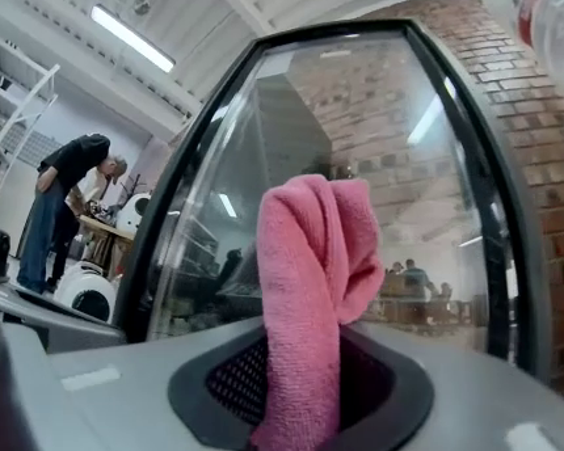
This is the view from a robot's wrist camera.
the spot at (x=186, y=117) camera depth	2766 millimetres
the spot at (x=399, y=59) depth from viewpoint	223 millimetres
camera-to-spot at (x=126, y=197) distance	2549 millimetres
camera proximity the spot at (x=226, y=76) vs the spot at (x=367, y=59)	the spot at (x=367, y=59)
the spot at (x=363, y=265) depth from viewpoint	98 millimetres
est. distance the spot at (x=457, y=197) to the spot at (x=399, y=59)	262 millimetres
the spot at (x=226, y=76) ↔ the spot at (x=363, y=265) distance	383 millimetres
